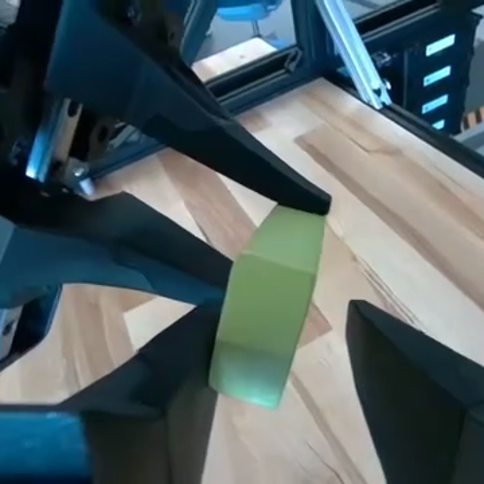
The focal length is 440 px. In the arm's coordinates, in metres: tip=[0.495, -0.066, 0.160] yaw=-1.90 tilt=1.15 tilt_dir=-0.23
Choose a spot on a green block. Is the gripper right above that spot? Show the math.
Green block: pixel (273, 273)
Where the gripper would land: (292, 321)
Gap right in the picture ~ 0.000 m
Gap up in the picture ~ -0.004 m
Picture right, in the arm's axes = (cos(yaw), sin(yaw)) = (cos(-1.90), sin(-1.90)) = (-0.323, -0.946)
Picture up, in the arm's axes = (-sin(yaw), cos(yaw)) = (0.946, -0.323)
Move = gap right * picture right + gap up * picture up = 0.000 * (-0.323, -0.946) + (-0.004) * (0.946, -0.323) = (-0.004, 0.001) m
Target = tip + move = (0.495, -0.066) + (-0.004, 0.001) = (0.491, -0.065) m
Distance to move = sqrt((-0.004)**2 + 0.001**2) = 0.004 m
Lined up (within 0.02 m)? 0.004 < 0.02, so yes
